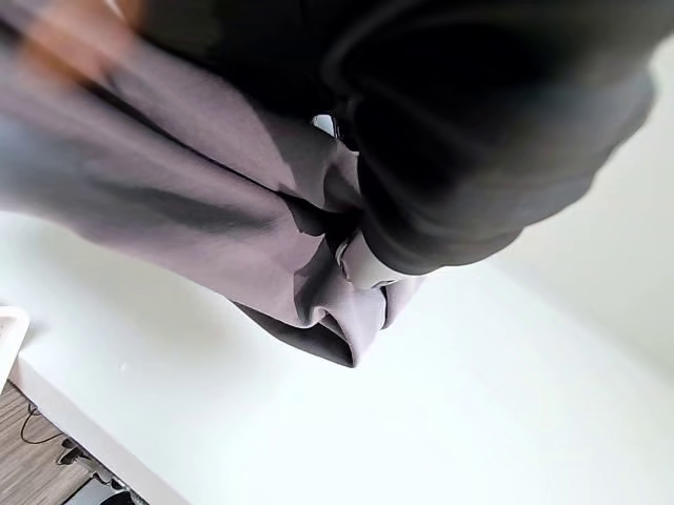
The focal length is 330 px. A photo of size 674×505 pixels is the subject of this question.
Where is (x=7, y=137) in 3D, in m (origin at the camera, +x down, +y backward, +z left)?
(-0.037, -0.088, 0.091)

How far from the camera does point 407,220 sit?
0.086 m

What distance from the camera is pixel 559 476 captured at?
0.491 m

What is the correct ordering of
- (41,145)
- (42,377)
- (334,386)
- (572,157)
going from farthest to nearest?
(334,386) → (42,377) → (41,145) → (572,157)

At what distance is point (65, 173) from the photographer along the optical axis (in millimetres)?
93

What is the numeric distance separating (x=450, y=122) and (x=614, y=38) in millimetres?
24

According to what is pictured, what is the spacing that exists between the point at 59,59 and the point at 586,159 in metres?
0.139

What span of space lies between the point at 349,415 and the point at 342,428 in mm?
19

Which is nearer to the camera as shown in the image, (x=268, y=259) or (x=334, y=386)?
(x=268, y=259)

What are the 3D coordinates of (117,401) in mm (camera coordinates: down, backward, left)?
(129, -328, 225)

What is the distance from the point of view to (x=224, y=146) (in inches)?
3.88

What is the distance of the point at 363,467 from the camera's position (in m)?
0.385

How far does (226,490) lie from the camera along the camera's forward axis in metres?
0.318

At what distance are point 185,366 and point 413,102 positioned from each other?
0.392 m

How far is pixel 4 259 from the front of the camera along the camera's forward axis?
35.8 centimetres

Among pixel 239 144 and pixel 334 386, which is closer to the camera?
pixel 239 144

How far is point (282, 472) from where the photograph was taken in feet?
1.139

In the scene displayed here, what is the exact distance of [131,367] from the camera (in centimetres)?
35.0

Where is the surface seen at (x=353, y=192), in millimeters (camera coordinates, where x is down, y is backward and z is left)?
(-28, -114, -3)

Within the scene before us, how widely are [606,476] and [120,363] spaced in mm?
718

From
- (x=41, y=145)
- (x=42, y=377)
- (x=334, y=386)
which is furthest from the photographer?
(x=334, y=386)

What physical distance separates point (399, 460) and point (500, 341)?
13.76 inches
